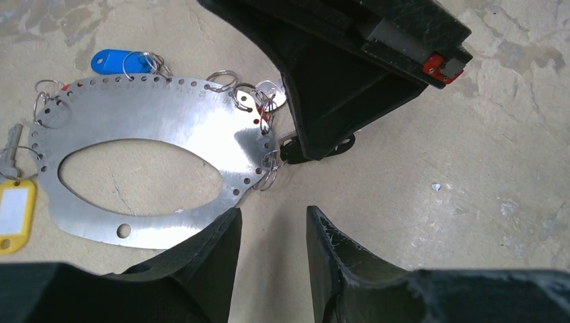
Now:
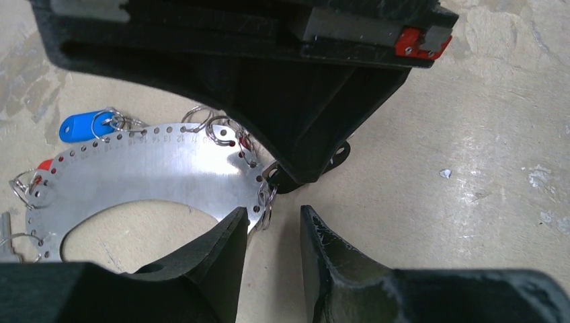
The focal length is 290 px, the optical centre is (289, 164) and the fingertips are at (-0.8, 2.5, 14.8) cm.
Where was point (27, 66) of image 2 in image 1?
out of view
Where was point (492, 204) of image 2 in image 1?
[467, 221]
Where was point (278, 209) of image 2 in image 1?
[281, 179]
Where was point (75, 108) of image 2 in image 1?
[112, 44]
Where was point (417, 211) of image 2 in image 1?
[405, 212]
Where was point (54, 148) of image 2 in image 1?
[81, 74]
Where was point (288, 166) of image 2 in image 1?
[304, 139]
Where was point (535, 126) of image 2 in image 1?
[514, 167]
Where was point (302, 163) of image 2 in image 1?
[315, 140]
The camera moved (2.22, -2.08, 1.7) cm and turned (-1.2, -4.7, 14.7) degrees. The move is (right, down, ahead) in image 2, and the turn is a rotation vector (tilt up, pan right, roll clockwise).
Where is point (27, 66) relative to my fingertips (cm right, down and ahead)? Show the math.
Match in image 1: out of view, so can't triangulate
Depth ≈ 24.0 cm
Right of the camera ≈ -21.9 cm
Down from the camera ≈ -8.2 cm
From the fingertips = (right, down, depth) - fingertips = (-21.9, -8.2, 24.0) - (-0.8, 2.5, 14.8) = (-21.1, -10.7, 9.2) cm
Would the fingertips close on that exact spot? no
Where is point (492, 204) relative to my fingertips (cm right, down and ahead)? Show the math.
Match in image 1: (467, 221)
Lens distortion: small
Without the rotation = (467, 221) rotated by (1.2, 4.7, -14.7) degrees = (509, 165)
Parallax in y = 165 - 204 = -39 px
Pixels from centre = 165 - 164 = 1 px
Depth = (focal length * move down - pixels from centre * move ahead) / parallax = (290 * (-2.08) - 1 * 1.7) / (-39) = (-603.2 - 1.7) / (-39) = -604.9 / (-39) = 15.5 cm
Right of the camera ≈ 11.0 cm
Down from the camera ≈ 2.2 cm
From the fingertips = (right, down, depth) - fingertips = (11.0, 2.2, 15.5) - (-0.8, 2.5, 14.8) = (11.8, -0.3, 0.7) cm
Would the fingertips close on that exact spot? no
